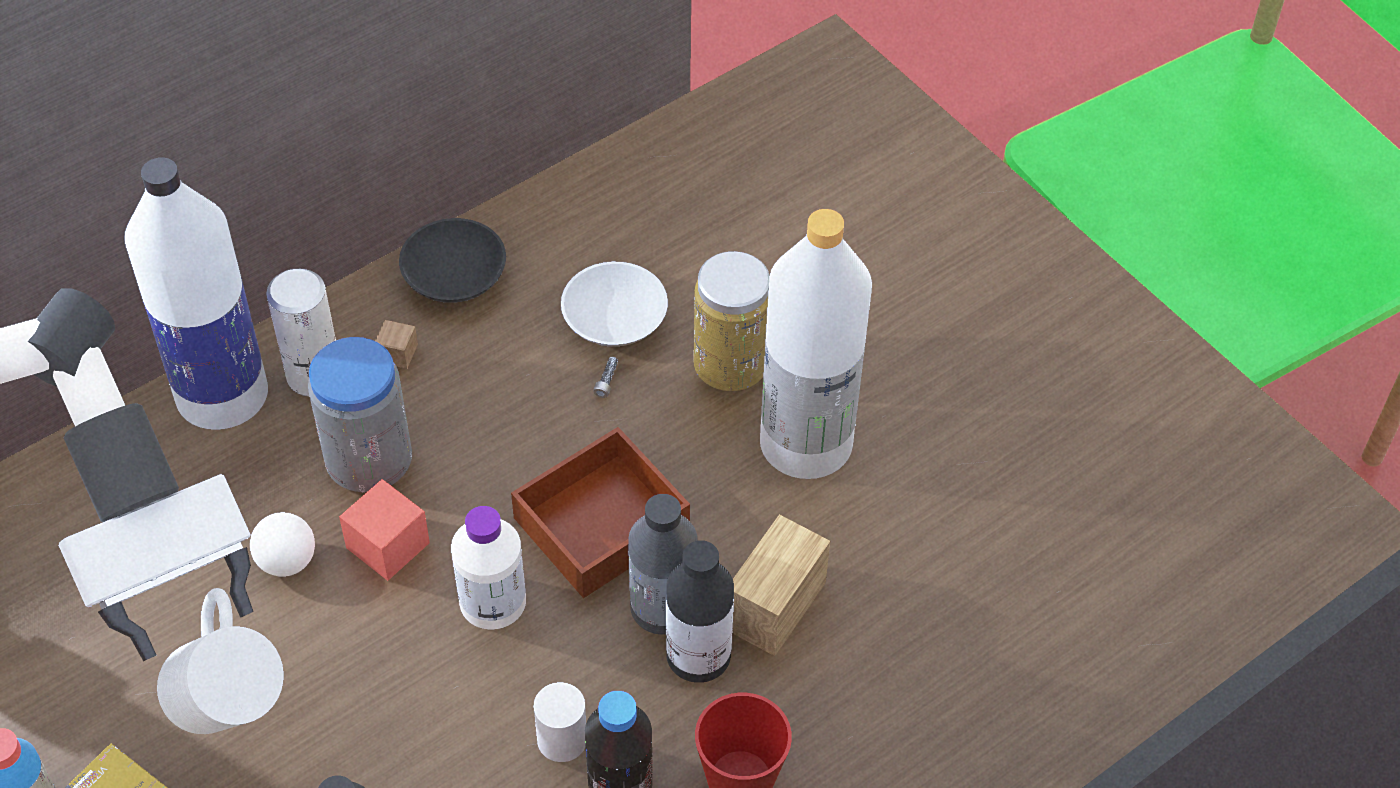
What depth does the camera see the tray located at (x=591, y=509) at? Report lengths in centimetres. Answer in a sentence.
The camera is 196 centimeters from the tray located at (x=591, y=509).
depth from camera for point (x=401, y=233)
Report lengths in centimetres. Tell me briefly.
Estimated at 259 centimeters.
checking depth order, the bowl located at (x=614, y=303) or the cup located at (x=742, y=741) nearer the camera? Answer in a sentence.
I'd say the cup.
